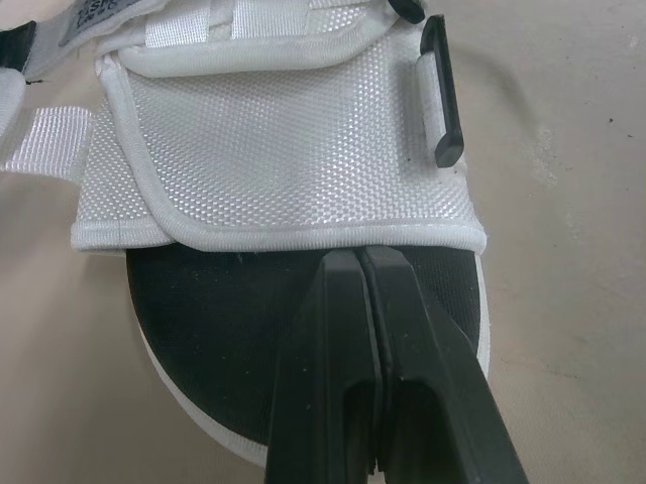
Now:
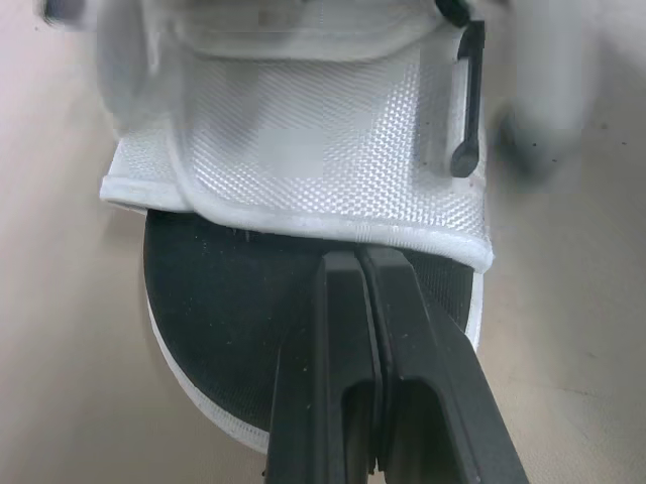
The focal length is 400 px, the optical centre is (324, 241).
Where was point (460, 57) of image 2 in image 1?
moved
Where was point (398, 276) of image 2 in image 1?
on the gripper
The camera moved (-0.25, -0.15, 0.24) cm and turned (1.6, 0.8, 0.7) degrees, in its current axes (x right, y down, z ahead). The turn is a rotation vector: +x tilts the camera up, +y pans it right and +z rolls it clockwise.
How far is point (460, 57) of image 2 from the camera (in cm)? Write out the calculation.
Match in image 1: it moved, so can't triangulate
Depth ≈ 10.5 cm
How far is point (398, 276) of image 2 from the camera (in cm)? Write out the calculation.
Match in image 1: it moves with the camera, so can't triangulate
Depth ≈ 7.3 cm
